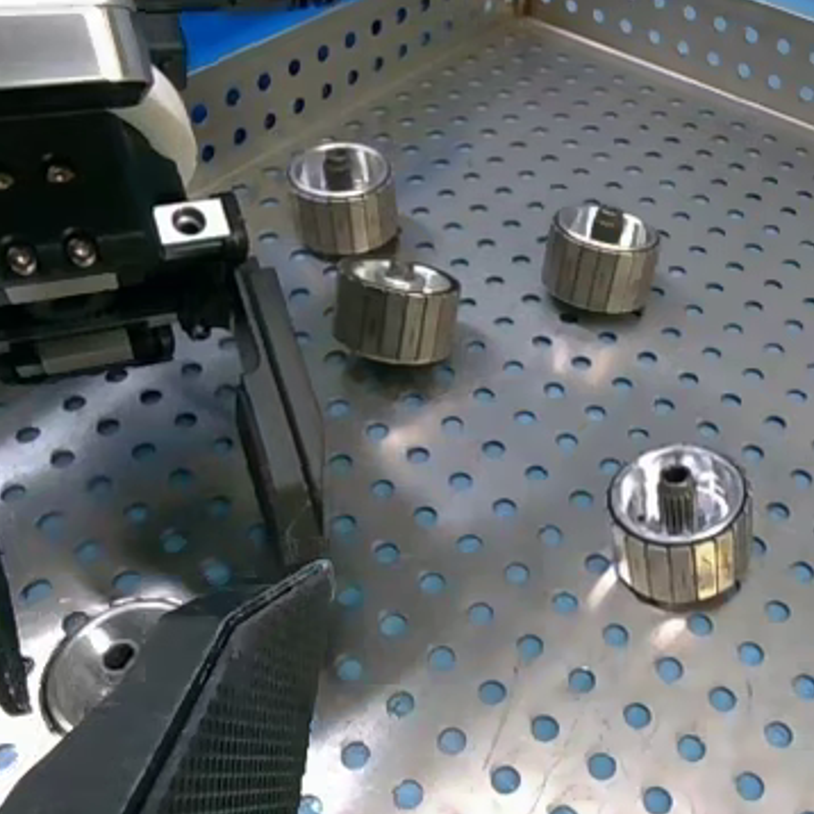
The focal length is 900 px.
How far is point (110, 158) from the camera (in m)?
0.166
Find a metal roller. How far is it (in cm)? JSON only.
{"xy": [599, 269], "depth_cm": 27.7}
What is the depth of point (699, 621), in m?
0.227
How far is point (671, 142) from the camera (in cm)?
36.6
